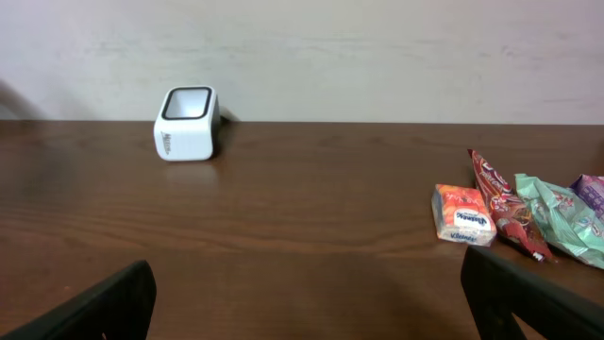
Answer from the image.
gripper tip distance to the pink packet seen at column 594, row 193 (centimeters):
39
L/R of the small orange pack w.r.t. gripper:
right
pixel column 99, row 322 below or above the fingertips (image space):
below
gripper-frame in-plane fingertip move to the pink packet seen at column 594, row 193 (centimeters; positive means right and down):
(31, 9)
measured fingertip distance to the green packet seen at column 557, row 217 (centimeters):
32
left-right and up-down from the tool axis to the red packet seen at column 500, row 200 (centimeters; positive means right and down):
(24, 12)
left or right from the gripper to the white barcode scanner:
left
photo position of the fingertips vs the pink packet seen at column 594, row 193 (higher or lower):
lower
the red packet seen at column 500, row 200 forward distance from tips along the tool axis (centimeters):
25
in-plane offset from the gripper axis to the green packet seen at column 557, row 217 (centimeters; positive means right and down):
(25, 9)
